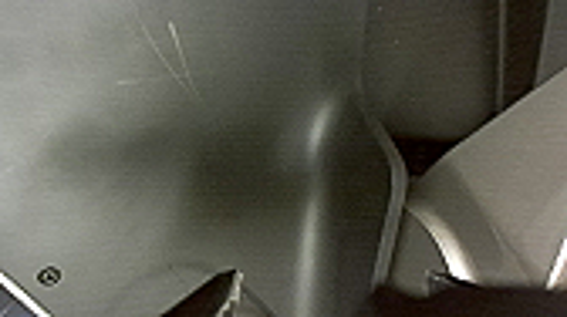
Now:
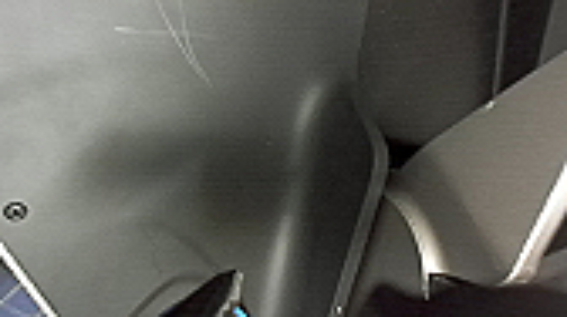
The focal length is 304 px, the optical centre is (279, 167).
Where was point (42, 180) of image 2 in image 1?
[69, 242]
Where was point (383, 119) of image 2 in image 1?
[390, 119]
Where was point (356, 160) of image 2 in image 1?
[373, 176]
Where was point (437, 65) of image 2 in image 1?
[439, 54]
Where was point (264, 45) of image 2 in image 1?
[267, 71]
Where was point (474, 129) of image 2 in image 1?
[492, 140]
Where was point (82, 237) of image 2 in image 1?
[116, 289]
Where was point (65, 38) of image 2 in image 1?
[69, 101]
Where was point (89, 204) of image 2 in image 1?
[118, 256]
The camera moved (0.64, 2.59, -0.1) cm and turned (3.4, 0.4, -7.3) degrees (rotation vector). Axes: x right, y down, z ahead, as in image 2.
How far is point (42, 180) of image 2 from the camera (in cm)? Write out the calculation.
In image 1: (69, 242)
Lens distortion: small
Corrected for the turn = (69, 242) rotated by (-3.4, -0.4, 7.3) degrees = (54, 234)
Shift in y = 234 - 180 = 54 px
Pixels from centre = 234 - 167 = 67 px
Depth = (focal length * move down - pixels from centre * move ahead) / shift = (304 * 2.59 - 67 * (-0.1)) / 54 = (787.36 - (-6.7)) / 54 = 794.06 / 54 = 14.7 cm
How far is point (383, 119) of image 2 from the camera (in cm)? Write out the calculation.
In image 1: (390, 119)
Lens distortion: small
Corrected for the turn = (390, 119) rotated by (-3.4, -0.4, 7.3) degrees = (391, 152)
Shift in y = 152 - 119 = 33 px
Pixels from centre = 152 - 167 = -15 px
Depth = (focal length * move down - pixels from centre * move ahead) / shift = (304 * 2.59 - (-15) * (-0.1)) / 33 = (787.36 - 1.5) / 33 = 785.86 / 33 = 23.8 cm
